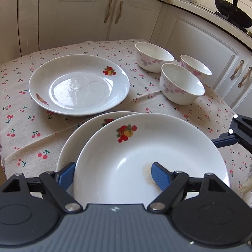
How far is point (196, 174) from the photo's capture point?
0.162 metres

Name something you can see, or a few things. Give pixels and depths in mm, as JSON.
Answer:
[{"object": "brown stain", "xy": [146, 170], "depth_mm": 161}]

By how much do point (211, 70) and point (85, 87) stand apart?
2.520 feet

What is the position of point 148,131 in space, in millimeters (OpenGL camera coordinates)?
(29, -7, -184)

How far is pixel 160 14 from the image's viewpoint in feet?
2.429

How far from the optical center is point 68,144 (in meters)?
0.153

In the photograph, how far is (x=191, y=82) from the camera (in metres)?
0.313

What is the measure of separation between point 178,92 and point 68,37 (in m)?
0.582

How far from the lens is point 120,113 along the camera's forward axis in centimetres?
18.9

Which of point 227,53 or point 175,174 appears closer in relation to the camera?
point 175,174

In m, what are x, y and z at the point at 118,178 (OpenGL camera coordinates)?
(-0.008, -0.057, -0.150)

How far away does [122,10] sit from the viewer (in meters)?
0.590

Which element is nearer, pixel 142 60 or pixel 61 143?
pixel 61 143

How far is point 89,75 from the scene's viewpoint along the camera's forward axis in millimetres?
287

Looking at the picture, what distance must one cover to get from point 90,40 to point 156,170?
0.730 meters

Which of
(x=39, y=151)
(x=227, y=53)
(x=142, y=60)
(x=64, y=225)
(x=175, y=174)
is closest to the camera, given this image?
(x=64, y=225)

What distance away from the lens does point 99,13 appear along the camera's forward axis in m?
0.541

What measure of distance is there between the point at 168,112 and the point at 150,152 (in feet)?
0.423
